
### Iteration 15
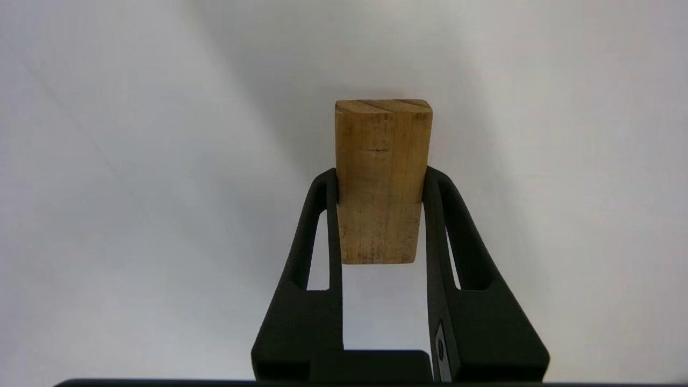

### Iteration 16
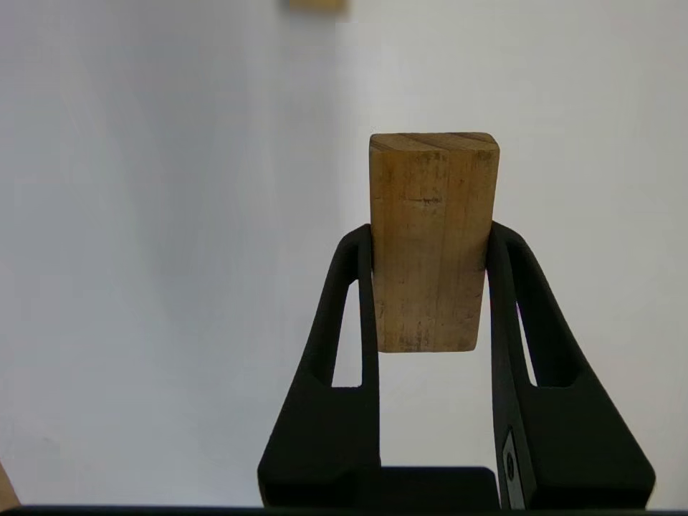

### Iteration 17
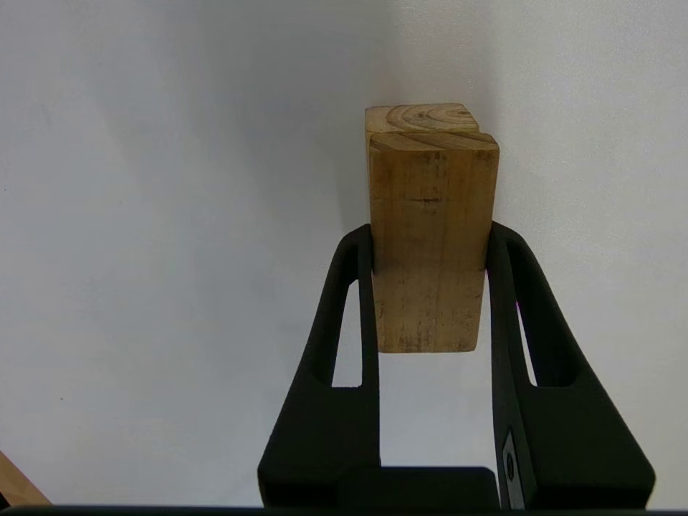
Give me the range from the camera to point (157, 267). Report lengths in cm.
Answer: 19.4 centimetres
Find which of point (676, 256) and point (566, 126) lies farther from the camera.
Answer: point (676, 256)
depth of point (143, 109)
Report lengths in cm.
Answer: 16.6 centimetres
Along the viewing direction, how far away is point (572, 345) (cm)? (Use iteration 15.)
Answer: 23.9 centimetres
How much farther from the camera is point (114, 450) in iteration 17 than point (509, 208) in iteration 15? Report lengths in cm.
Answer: 5.6 centimetres
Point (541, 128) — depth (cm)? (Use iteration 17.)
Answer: 16.0 centimetres
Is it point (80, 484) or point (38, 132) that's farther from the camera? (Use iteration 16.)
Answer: point (80, 484)
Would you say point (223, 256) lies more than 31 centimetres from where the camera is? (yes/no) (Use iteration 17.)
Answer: no
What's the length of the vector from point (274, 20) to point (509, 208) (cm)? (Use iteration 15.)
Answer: 15.0 centimetres
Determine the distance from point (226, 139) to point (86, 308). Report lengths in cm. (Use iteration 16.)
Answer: 14.9 centimetres
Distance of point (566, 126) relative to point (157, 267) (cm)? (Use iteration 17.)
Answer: 16.6 centimetres
